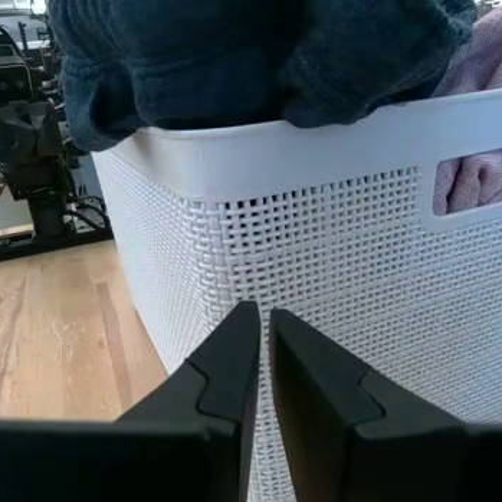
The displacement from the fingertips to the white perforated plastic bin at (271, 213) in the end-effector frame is one centimetre to the right, one centimetre up and seven centimetres forward.
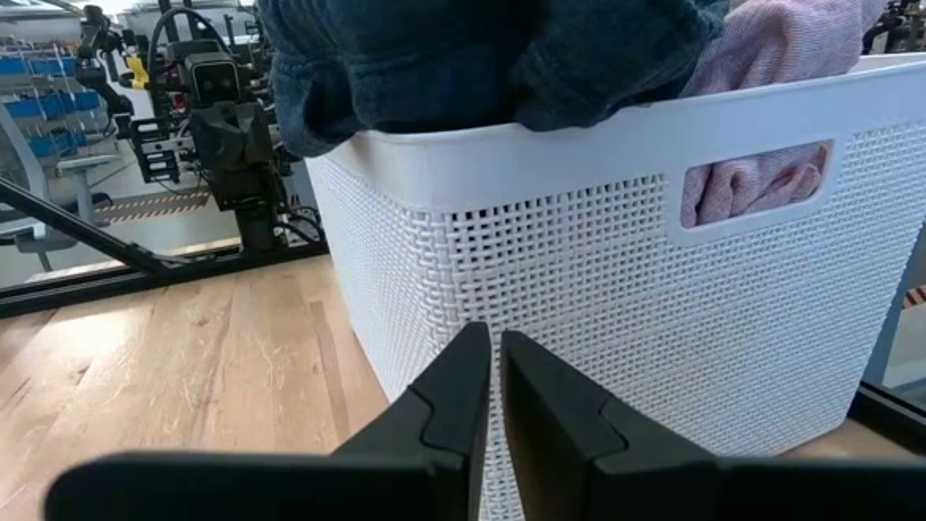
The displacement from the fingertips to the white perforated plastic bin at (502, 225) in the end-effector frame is one centimetre to the right, one centimetre up and seven centimetres forward.
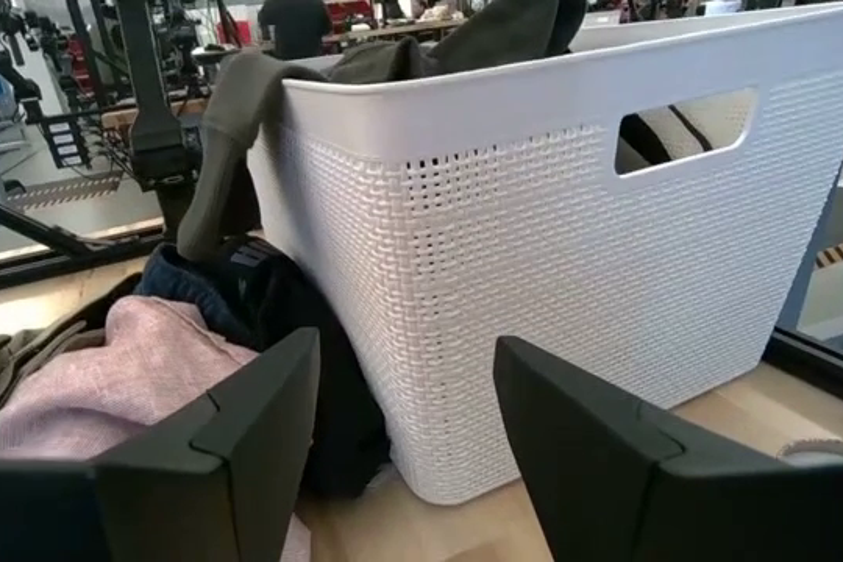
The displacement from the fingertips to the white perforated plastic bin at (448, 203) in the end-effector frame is two centimetres to the right, two centimetres up and seven centimetres forward.
